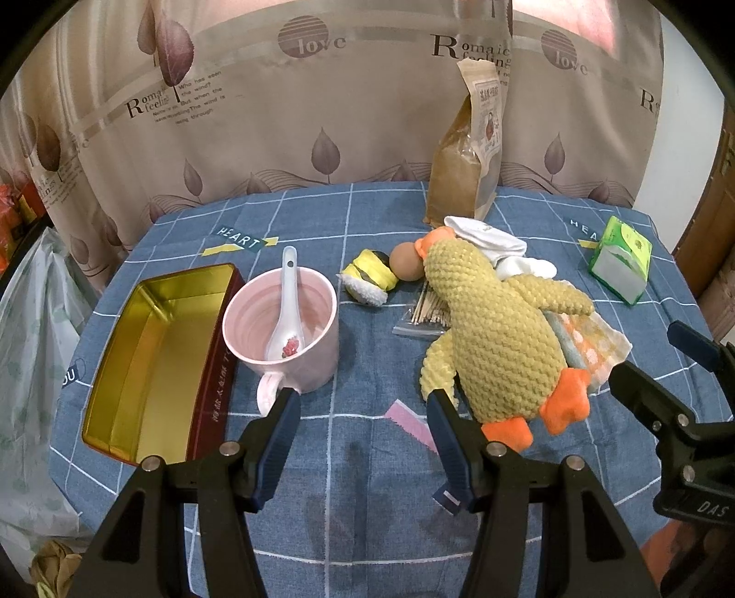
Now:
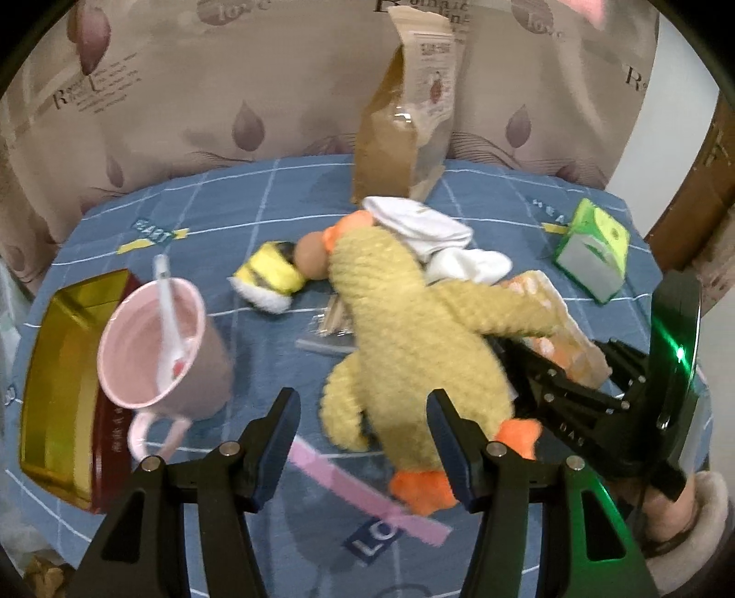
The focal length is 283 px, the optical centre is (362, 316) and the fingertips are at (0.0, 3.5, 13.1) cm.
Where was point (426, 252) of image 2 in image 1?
[494, 259]
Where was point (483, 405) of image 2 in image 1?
[548, 356]
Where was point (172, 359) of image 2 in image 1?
[285, 339]
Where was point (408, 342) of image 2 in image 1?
[494, 314]
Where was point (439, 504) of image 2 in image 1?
[520, 446]
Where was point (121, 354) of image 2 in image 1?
[241, 328]
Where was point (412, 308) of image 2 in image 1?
[494, 292]
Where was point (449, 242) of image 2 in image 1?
[511, 252]
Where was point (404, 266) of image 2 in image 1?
[484, 266]
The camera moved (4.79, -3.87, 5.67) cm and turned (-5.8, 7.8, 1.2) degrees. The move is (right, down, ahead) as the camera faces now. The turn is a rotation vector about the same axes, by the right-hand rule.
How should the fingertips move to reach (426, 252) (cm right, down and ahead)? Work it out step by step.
Match in image 1: (494, 259)
Lens distortion: too large to triangulate
Estimated depth ≈ 21.7 cm
Right of the camera ≈ 5.1 cm
Down from the camera ≈ -5.1 cm
Offset = (right, down, depth) − fingertips = (5.1, -5.1, 21.7) − (0.0, 3.5, 13.1) = (5.1, -8.6, 8.6) cm
Between the fingers? no
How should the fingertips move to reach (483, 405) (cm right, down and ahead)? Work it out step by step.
Match in image 1: (548, 356)
Lens distortion: large, but it has little effect on this depth
Corrected for the turn = (548, 356) rotated by (5.8, -7.8, -1.2) degrees = (496, 322)
Parallax in y = 322 − 405 = -83 px
Pixels from centre = 322 − 316 = 6 px
Depth = (focal length × move down − pixels from centre × move ahead) ÷ parallax = (283 × (-3.87) − 6 × 5.67) ÷ (-83) = (-1095.21 − 34.02) ÷ (-83) = -1129.23 ÷ (-83) = 13.6 cm
Right of the camera ≈ 6.5 cm
Down from the camera ≈ 4.7 cm
Offset = (right, down, depth) − fingertips = (6.5, 4.7, 13.6) − (0.0, 3.5, 13.1) = (6.5, 1.2, 0.5) cm
Between the fingers? no
